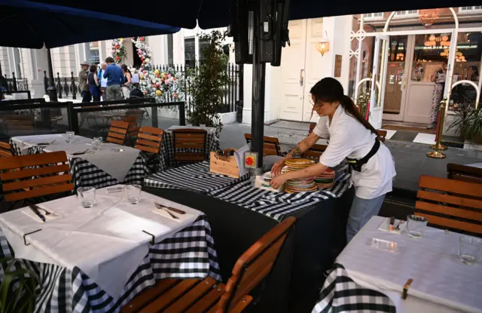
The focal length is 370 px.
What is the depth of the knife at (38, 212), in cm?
225.2
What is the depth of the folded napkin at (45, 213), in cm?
222.9
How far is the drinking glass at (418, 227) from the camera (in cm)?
206.2
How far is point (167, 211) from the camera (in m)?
2.291
